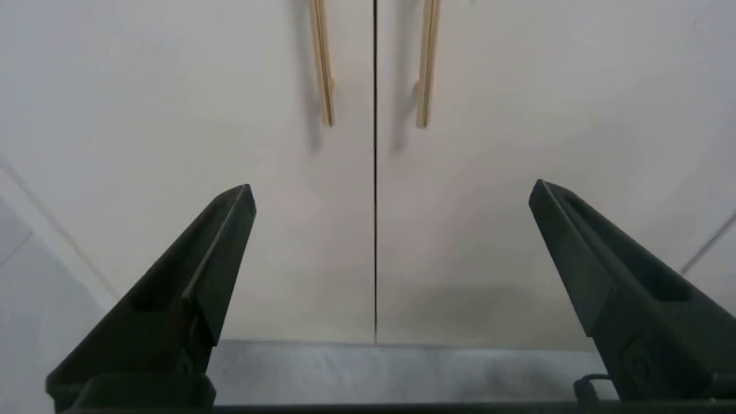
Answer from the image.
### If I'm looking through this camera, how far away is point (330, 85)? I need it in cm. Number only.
30.1

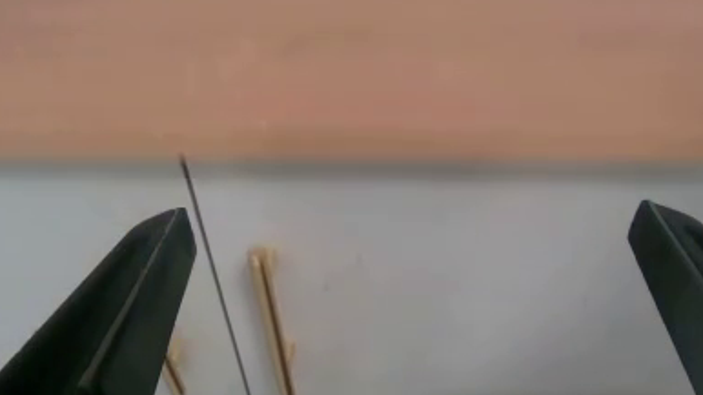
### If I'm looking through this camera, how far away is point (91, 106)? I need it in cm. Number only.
31.5

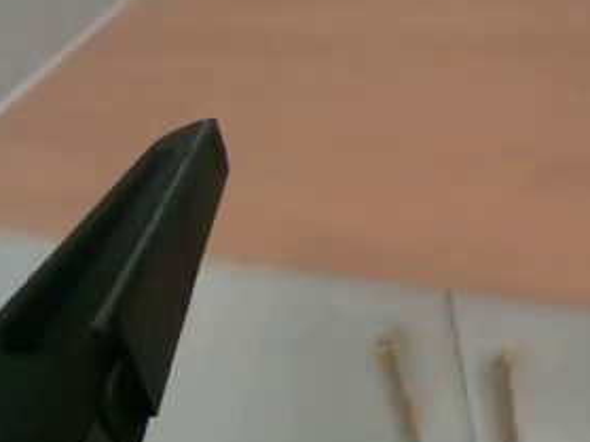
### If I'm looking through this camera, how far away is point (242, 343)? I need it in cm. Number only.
55.2

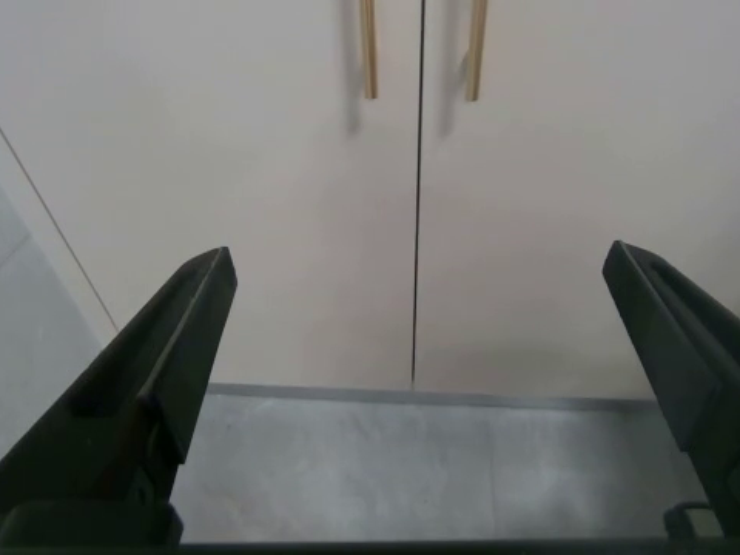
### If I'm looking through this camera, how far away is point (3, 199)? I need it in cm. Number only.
53.0

